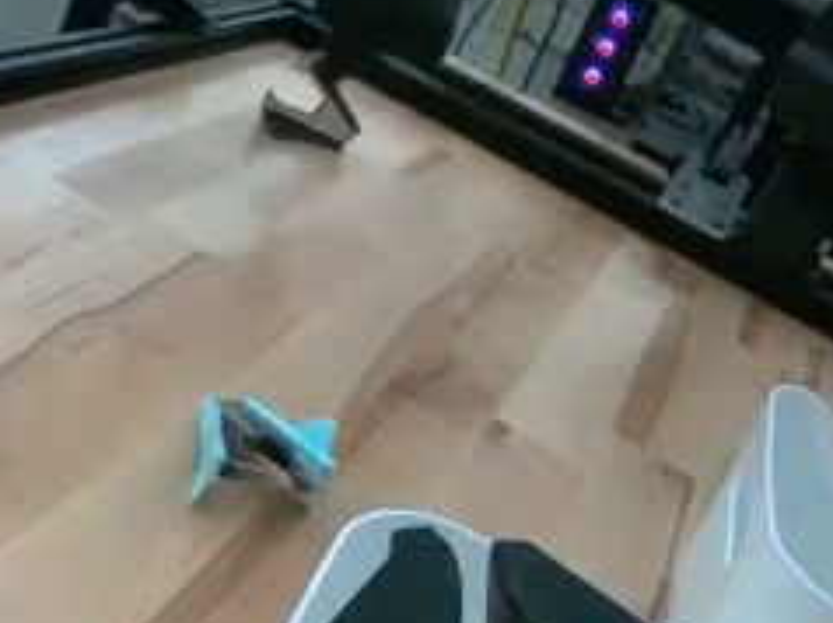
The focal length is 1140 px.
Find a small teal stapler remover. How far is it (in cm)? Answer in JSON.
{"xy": [257, 446], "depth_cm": 37.2}
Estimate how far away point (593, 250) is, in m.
0.65
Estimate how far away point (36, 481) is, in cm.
32.4
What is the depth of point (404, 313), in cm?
49.4
